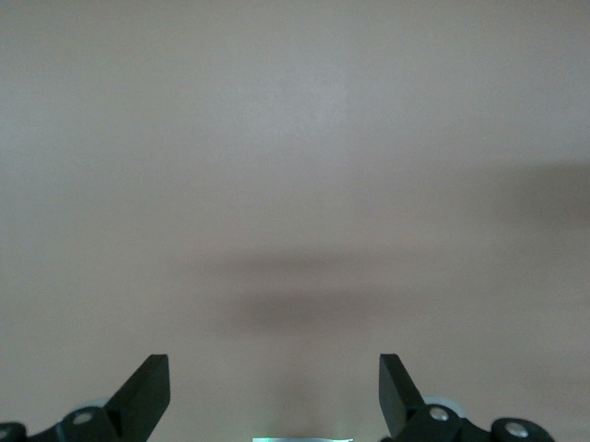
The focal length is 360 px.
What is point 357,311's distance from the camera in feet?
2.07

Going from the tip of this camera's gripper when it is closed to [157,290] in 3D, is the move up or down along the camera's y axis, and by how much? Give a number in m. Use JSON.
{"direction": "down", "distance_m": 0.053}

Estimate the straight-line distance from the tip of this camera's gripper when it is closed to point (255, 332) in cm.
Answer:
49.8

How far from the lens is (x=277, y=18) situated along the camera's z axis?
0.54m

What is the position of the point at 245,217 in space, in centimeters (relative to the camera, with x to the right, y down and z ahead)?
(-8.7, -1.2, 59.9)

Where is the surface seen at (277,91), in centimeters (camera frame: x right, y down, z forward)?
(-3.1, -20.9, 55.8)

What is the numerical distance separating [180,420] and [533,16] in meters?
0.91

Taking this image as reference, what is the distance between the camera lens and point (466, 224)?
59.8 cm

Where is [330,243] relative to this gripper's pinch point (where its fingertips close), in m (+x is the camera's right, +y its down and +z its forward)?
(0.065, -0.031, 0.443)

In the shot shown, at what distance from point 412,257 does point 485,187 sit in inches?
6.47

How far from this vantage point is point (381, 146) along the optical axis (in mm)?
574

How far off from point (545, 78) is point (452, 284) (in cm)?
35.6

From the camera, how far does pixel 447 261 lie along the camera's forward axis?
0.61 meters

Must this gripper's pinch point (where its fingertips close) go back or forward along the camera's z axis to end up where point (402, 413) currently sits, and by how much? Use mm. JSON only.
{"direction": "back", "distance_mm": 46}

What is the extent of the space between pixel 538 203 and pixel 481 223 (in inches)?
3.80

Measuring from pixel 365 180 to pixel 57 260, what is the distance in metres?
0.55

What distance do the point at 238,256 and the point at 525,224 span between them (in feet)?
1.60

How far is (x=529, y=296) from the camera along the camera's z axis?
616 millimetres

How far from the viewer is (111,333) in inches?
25.22

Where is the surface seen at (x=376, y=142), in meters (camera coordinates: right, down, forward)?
(0.126, -0.133, 0.572)

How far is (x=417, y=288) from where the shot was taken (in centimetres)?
62.0

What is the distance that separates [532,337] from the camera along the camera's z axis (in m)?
0.63
